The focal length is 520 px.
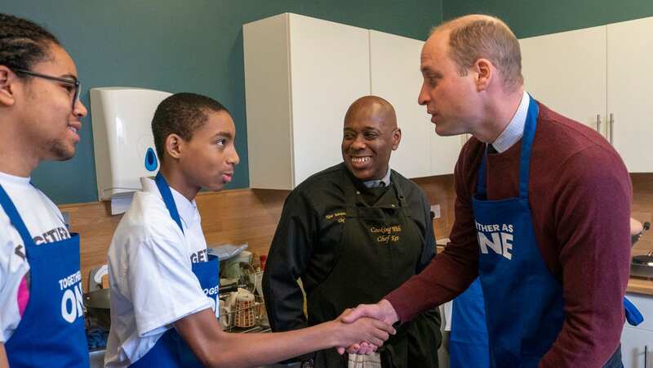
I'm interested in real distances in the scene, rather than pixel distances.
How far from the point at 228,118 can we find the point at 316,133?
1.09 metres

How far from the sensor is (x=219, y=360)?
47.0 inches

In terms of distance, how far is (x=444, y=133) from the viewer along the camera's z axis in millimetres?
1282

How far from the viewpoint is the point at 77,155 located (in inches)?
81.4

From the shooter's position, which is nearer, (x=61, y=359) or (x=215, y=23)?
(x=61, y=359)

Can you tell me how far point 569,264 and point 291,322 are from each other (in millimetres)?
984

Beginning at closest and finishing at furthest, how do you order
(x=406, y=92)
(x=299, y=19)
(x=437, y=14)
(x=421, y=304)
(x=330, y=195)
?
(x=421, y=304), (x=330, y=195), (x=299, y=19), (x=406, y=92), (x=437, y=14)

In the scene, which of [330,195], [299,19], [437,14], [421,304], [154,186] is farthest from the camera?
[437,14]

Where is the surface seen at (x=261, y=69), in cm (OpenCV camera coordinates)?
(-31, -55, 247)

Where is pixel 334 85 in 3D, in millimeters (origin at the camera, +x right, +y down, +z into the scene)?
(37, -474, 2496)

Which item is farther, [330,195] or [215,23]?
[215,23]

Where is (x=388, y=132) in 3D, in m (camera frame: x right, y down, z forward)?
(0.23, -0.19, 1.88)

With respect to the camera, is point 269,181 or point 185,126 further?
point 269,181

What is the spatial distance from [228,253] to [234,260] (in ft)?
0.28

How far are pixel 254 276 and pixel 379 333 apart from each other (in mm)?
901

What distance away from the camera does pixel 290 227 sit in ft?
5.66

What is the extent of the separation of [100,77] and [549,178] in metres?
1.79

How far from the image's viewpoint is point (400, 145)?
2889mm

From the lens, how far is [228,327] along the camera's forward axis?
1952mm

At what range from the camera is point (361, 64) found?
263 cm

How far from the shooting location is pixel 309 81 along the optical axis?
2393 mm

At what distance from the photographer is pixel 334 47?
8.14ft

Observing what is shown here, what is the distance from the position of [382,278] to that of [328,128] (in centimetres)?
96
